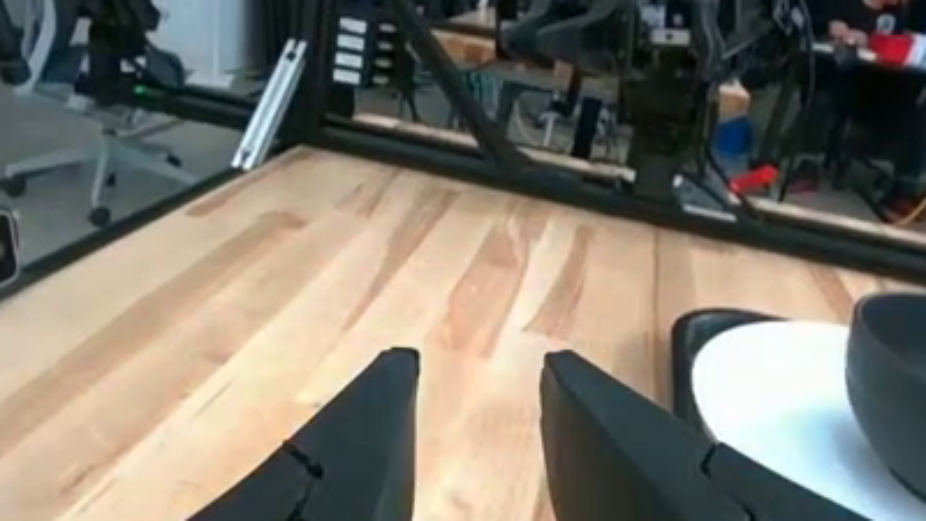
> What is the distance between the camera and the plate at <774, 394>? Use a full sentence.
The plate at <774, 394> has a depth from the camera of 41.8 cm.
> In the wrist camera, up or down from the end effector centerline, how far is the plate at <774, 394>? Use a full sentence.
In the eye-in-hand camera, the up/down gap between the gripper's aim and the plate at <774, 394> is 15.8 cm down.
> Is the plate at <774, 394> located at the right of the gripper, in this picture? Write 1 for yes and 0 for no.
1
